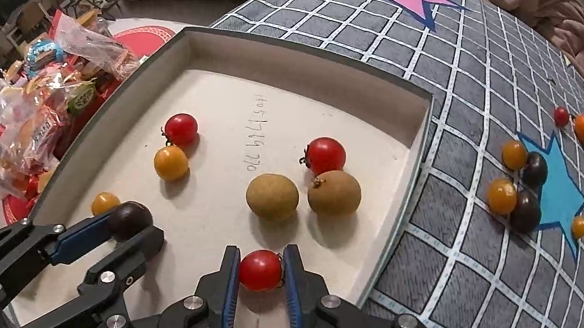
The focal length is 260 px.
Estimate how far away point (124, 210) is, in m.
0.13
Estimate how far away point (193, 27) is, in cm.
18.6
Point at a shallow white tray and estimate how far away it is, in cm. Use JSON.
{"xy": [377, 204], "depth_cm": 13.2}
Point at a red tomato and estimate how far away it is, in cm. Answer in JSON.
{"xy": [260, 270], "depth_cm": 10.8}
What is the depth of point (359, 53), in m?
0.19
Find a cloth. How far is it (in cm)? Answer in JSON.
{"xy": [453, 81], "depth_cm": 15.9}
